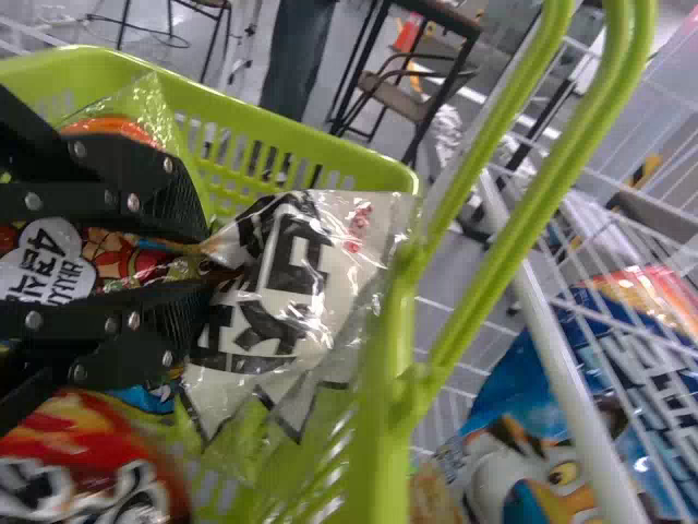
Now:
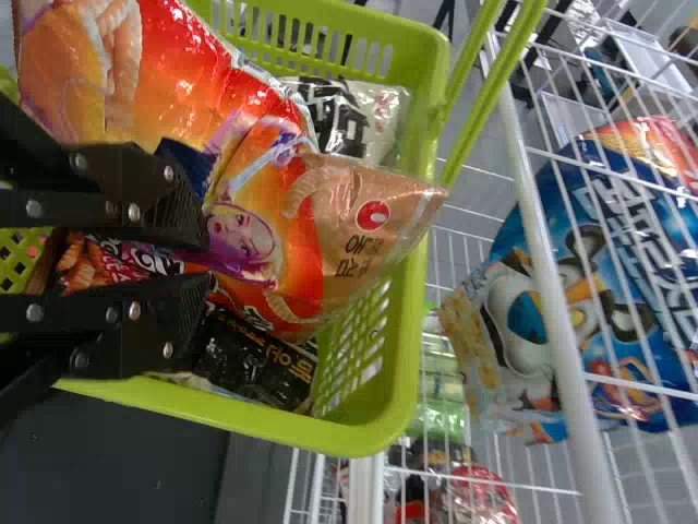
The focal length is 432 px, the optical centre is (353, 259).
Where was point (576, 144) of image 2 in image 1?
[570, 293]
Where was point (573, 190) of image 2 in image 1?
[578, 348]
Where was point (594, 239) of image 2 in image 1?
[613, 415]
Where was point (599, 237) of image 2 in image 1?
[618, 413]
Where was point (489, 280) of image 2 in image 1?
[471, 456]
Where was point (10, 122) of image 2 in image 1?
on the gripper
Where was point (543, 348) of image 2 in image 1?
out of view
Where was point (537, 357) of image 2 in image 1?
out of view
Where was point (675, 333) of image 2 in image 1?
out of view
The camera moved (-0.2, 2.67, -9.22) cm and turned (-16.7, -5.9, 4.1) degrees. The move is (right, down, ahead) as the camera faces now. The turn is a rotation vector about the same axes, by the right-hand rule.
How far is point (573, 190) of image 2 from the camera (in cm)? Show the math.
Same point in image 1: (578, 348)
Lens distortion: small
Corrected for the turn = (578, 348) rotated by (16.7, 5.9, -4.1) degrees = (636, 204)
Parallax in x = 636 − 573 = 63 px
Pixels from centre = 636 − 353 = 283 px
Depth = (focal length × move right − pixels from centre × move ahead) ÷ parallax = (432 × (-0.2) − 283 × (-9.22)) ÷ 63 = (-86.4 − (-2609.26)) ÷ 63 = 2522.86 ÷ 63 = 40.0 cm
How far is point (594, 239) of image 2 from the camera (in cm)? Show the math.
Same point in image 1: (613, 415)
Lens distortion: small
Corrected for the turn = (613, 415) rotated by (16.7, 5.9, -4.1) degrees = (667, 268)
Parallax in x = 667 − 594 = 73 px
Pixels from centre = 667 − 353 = 314 px
Depth = (focal length × move right − pixels from centre × move ahead) ÷ parallax = (432 × (-0.2) − 314 × (-9.22)) ÷ 73 = (-86.4 − (-2895.08)) ÷ 73 = 2808.68 ÷ 73 = 38.5 cm
